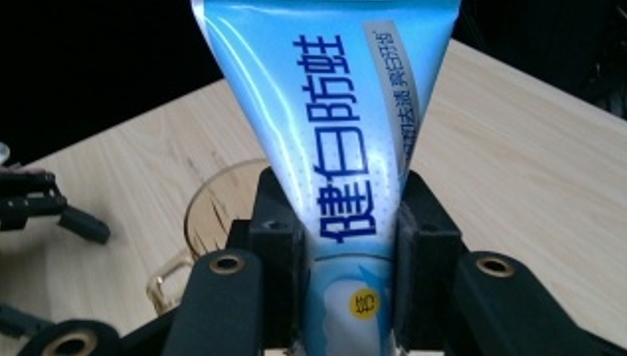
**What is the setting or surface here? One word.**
Table

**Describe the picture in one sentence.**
A black gripper holds a blue and white tube with Chinese writing above a light wood surface, with a see-through brownish cup behind it.

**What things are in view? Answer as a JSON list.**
["toothpaste tube", "transparent brown cup", "black robot gripper", "another black mechanical arm", "wooden table"]

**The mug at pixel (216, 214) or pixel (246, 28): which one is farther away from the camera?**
The mug at pixel (216, 214).

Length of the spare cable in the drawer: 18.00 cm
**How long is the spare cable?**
18.00 cm

